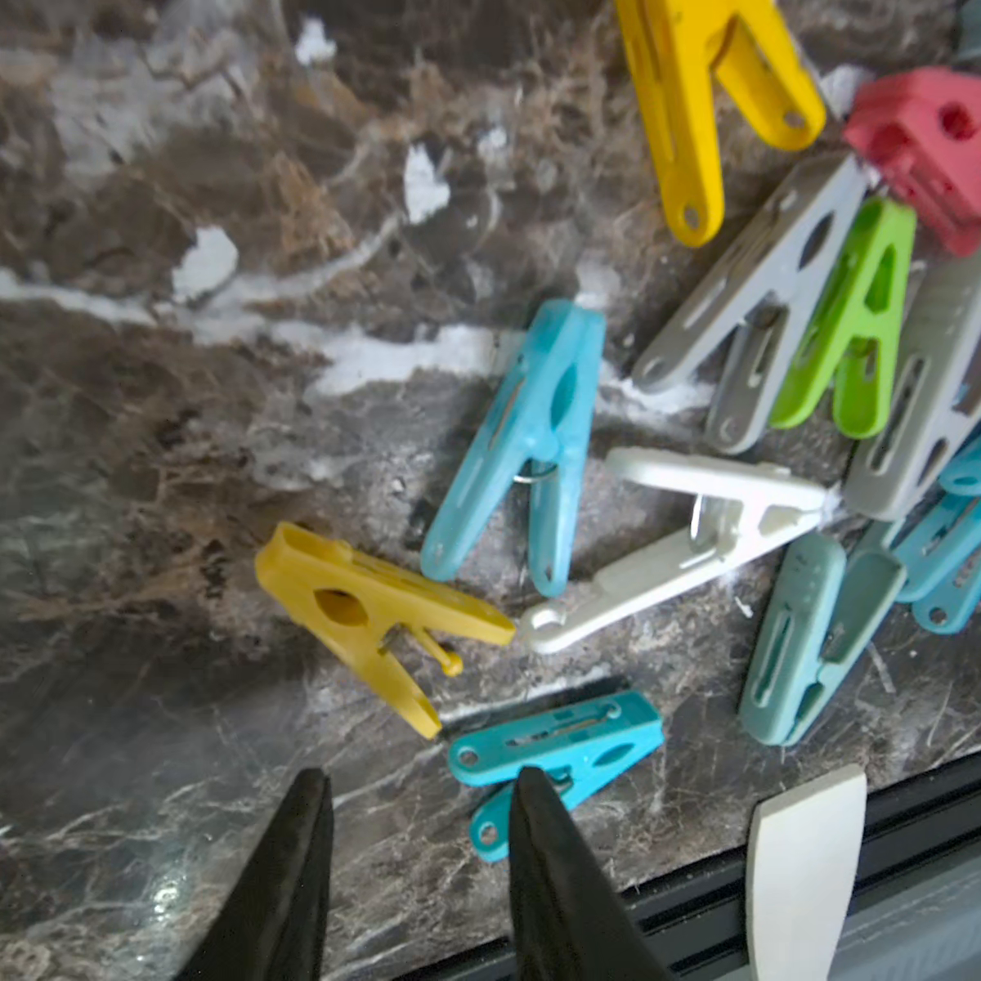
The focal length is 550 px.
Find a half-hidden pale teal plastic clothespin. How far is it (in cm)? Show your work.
Pixel: (830, 601)
Edge pixels: (770, 601), (862, 650)
Apparent span = sqrt((862 - 770)^2 + (650 - 601)^2) = 104 px
Real span ≈ 2.9 cm
Distance = focal length * real span / apparent span = 550 * 2.9 / 104 = 15.3 cm
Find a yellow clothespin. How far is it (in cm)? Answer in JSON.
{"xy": [689, 38], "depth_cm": 8.9}
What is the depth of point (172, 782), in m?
0.12
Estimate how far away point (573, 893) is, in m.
0.07
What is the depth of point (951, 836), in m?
0.23
